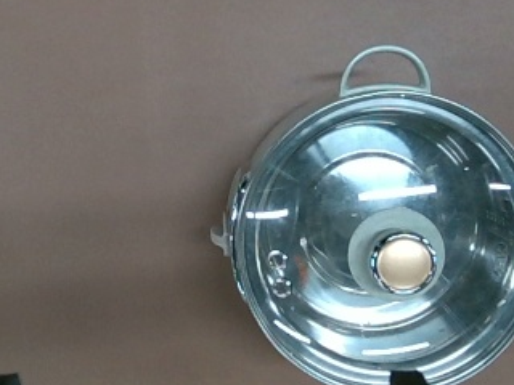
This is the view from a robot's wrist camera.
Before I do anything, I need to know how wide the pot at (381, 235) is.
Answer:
25.2 cm
